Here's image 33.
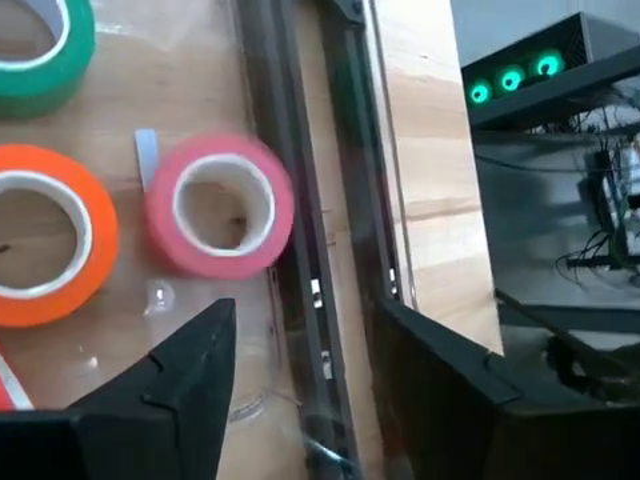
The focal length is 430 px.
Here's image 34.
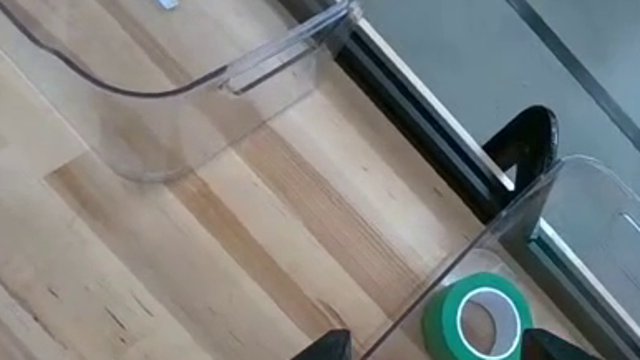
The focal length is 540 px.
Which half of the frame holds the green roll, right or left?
right

